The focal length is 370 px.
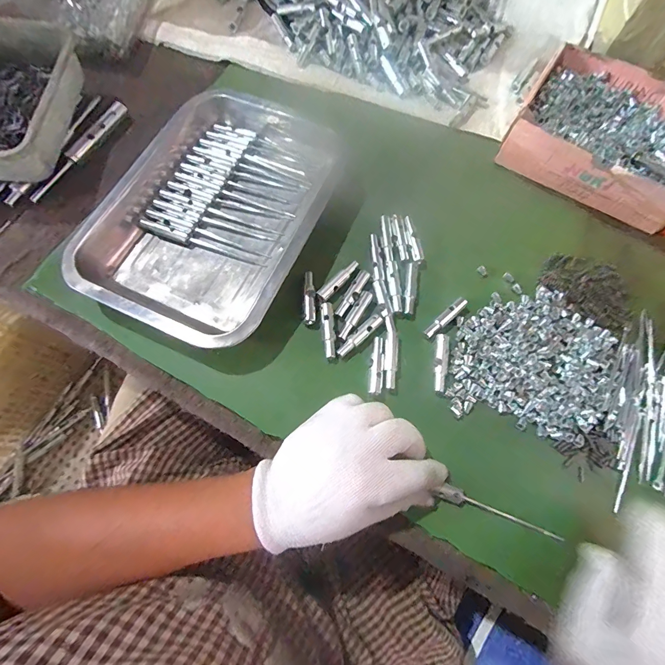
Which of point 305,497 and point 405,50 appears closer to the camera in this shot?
point 305,497

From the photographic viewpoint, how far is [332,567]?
40.0cm

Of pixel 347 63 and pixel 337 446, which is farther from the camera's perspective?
pixel 347 63

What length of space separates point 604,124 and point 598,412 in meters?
0.306

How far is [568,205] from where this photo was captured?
38.1 cm

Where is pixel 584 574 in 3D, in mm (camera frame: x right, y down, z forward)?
(159, 153, 233)

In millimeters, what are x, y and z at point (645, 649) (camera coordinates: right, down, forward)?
(169, 171, 199)

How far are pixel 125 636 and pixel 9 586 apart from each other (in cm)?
10.5

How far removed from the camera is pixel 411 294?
0.338 metres

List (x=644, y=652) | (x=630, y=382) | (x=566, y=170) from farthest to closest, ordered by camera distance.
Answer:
(x=566, y=170), (x=630, y=382), (x=644, y=652)

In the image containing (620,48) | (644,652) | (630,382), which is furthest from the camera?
(620,48)

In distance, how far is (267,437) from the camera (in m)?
0.309

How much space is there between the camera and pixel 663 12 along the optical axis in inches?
14.37

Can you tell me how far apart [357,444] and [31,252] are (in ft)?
1.228

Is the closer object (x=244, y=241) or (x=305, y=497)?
(x=305, y=497)

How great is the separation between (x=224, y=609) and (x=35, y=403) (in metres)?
0.843

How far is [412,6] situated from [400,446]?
20.14 inches

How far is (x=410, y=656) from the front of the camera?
14.81 inches

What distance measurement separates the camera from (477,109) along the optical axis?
42.2cm

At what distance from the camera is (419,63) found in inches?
16.93

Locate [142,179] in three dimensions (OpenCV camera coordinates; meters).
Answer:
(-0.189, -0.152, 0.367)

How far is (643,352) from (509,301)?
12.1cm

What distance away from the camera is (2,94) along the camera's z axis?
406 millimetres
